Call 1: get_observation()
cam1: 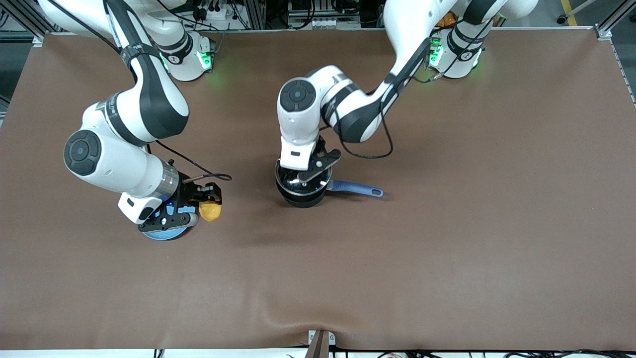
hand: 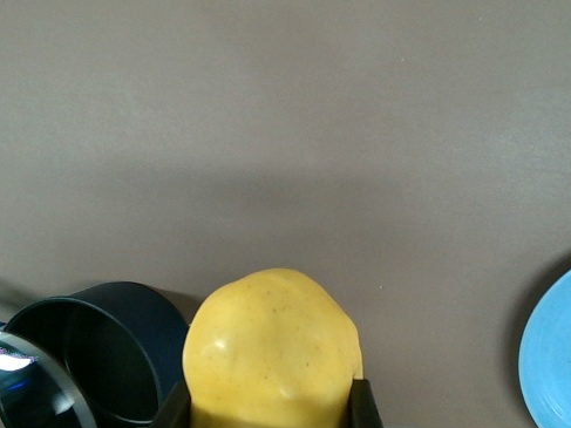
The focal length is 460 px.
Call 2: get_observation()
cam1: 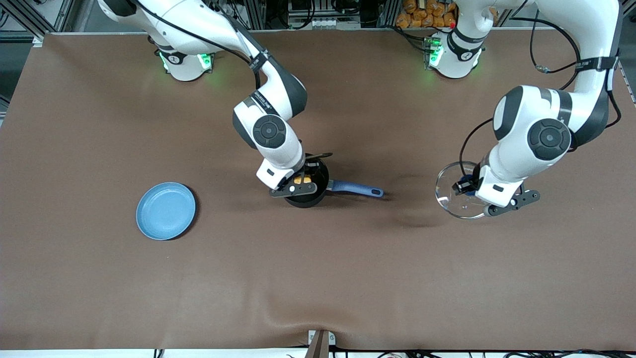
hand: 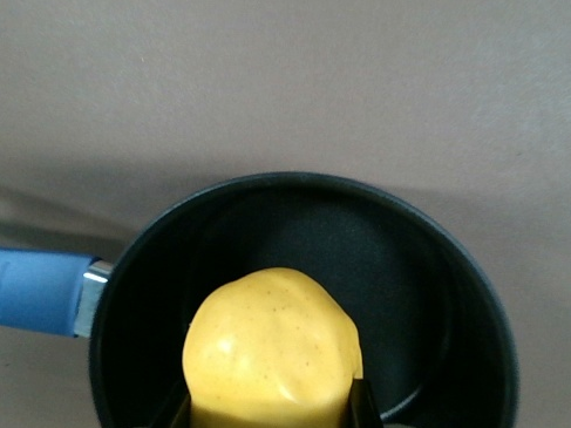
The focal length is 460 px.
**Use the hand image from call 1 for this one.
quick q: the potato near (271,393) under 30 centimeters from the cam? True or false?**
True.

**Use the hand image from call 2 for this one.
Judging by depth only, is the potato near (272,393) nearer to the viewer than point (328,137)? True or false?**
True.

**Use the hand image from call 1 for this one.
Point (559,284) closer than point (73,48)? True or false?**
True.

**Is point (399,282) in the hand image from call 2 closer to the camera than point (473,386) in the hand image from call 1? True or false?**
True.

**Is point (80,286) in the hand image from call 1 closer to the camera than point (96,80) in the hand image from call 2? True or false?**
False.

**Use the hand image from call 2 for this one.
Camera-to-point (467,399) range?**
20.8 centimeters.

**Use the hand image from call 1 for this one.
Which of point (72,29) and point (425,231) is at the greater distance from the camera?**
Point (72,29).

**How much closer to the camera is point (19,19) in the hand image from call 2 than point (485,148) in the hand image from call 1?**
10.5 centimeters.

